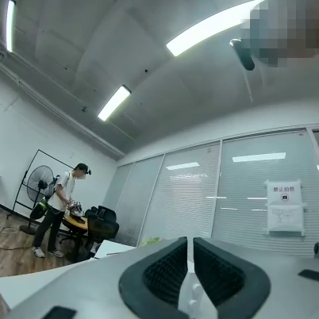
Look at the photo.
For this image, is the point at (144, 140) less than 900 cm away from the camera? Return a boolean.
True

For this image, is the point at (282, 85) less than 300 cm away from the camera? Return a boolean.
True

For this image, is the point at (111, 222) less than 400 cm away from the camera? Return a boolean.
True

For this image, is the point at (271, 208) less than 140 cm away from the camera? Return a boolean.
True

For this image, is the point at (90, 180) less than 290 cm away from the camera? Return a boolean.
False

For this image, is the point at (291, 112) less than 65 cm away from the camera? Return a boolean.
False

